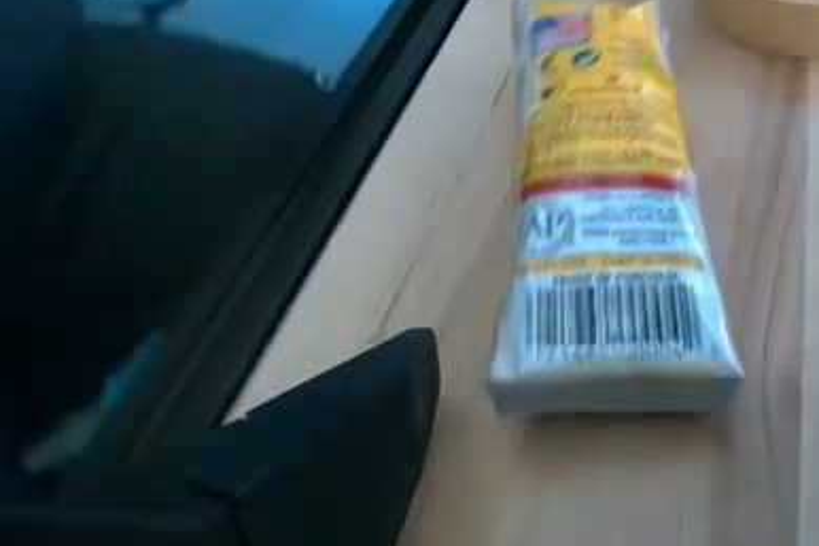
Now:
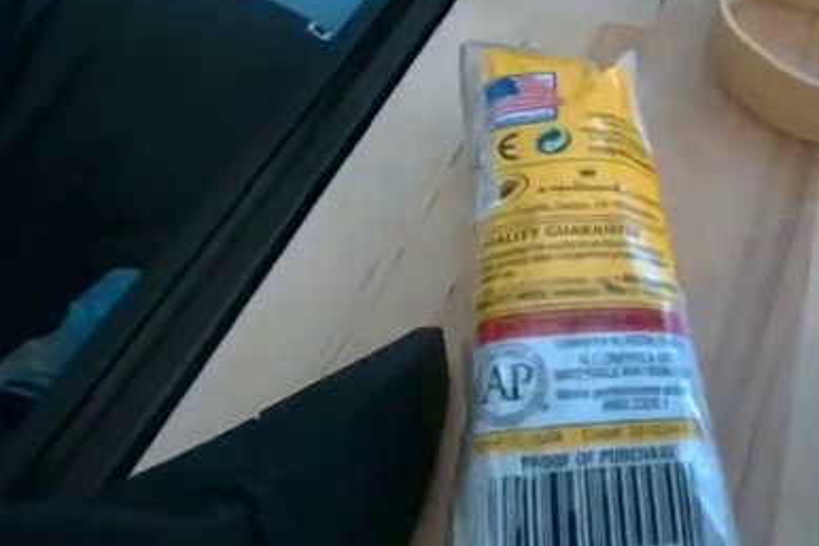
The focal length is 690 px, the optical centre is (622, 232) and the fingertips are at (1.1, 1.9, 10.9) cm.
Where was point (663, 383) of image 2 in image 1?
[670, 227]
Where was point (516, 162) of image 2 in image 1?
[555, 73]
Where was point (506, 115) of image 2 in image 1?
[548, 42]
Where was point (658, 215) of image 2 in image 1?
[672, 113]
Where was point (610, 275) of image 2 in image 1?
[629, 150]
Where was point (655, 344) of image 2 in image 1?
[665, 200]
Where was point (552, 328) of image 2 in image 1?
[580, 186]
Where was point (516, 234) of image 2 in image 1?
[554, 122]
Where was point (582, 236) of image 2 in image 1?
[607, 122]
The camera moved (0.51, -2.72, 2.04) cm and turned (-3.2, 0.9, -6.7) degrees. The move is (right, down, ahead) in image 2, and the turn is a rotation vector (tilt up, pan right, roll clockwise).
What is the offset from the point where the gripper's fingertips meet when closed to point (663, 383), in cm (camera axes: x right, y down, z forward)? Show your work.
Same point in image 1: (670, 227)
Lens distortion: small
Without the rotation = (670, 227) rotated by (3.2, -0.9, 6.7) degrees = (662, 194)
Parallax in y = 194 - 383 = -189 px
Pixels from centre = 194 - 232 = -38 px
Depth = (focal length * move down - pixels from centre * move ahead) / parallax = (690 * (-2.72) - (-38) * 2.04) / (-189) = (-1876.8 - (-77.52)) / (-189) = -1799.28 / (-189) = 9.5 cm
Right of the camera = (x - centre x) * depth / focal length = (663 - 622) * 9.5 / 690 = 0.6 cm
Down from the camera = (y - centre y) * depth / focal length = (383 - 232) * 9.5 / 690 = 2.1 cm
From the fingertips = (right, down, depth) - fingertips = (0.6, 2.1, 9.5) - (1.1, 1.9, 10.9) = (-0.5, 0.2, -1.4) cm
Between the fingers? yes
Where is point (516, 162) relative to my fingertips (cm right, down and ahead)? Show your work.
Same point in image 1: (555, 73)
Lens distortion: small
Without the rotation = (555, 73) rotated by (3.2, -0.9, 6.7) degrees = (565, 24)
Parallax in y = 24 - 162 = -138 px
Pixels from centre = 24 - 232 = -208 px
Depth = (focal length * move down - pixels from centre * move ahead) / parallax = (690 * (-2.72) - (-208) * 2.04) / (-138) = (-1876.8 - (-424.32)) / (-138) = -1452.48 / (-138) = 10.5 cm
Right of the camera = (x - centre x) * depth / focal length = (516 - 622) * 10.5 / 690 = -1.6 cm
Down from the camera = (y - centre y) * depth / focal length = (162 - 232) * 10.5 / 690 = -1.1 cm
From the fingertips = (right, down, depth) - fingertips = (-1.6, -1.1, 10.5) - (1.1, 1.9, 10.9) = (-2.7, -3.0, -0.4) cm
Between the fingers? no
